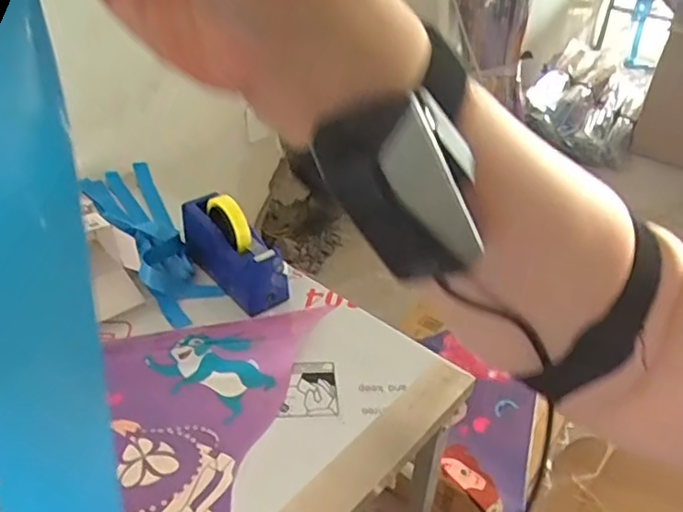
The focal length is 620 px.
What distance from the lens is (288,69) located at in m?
0.19

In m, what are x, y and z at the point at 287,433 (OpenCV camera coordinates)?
(-0.065, 0.213, 0.746)

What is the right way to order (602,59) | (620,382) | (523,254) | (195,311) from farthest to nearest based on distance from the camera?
(602,59)
(195,311)
(620,382)
(523,254)

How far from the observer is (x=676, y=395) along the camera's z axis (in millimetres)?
277

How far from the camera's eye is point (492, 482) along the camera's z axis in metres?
1.07

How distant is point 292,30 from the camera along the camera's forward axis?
0.18 m

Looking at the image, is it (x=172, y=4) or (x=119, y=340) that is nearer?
(x=172, y=4)

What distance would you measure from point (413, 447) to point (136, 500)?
31.2 cm

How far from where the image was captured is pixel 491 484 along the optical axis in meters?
1.06

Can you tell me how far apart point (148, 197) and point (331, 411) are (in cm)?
52.9

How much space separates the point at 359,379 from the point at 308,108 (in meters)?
0.64

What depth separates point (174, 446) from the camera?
72.9cm

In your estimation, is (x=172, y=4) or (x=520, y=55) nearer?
(x=172, y=4)

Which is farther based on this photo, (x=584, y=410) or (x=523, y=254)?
(x=584, y=410)

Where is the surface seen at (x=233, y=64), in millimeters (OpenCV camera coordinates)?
(-34, -61, 198)

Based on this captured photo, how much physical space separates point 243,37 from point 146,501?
0.61 m

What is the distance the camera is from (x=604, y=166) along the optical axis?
82.17 inches

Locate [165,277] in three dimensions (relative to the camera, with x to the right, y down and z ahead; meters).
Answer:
(-0.257, 0.032, 0.911)

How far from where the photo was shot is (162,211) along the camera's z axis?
1.08m

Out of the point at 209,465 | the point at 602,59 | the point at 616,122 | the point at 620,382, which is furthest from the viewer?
the point at 602,59

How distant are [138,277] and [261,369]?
239 millimetres

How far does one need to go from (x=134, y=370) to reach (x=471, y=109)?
0.69 m

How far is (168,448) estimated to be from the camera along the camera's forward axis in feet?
2.38
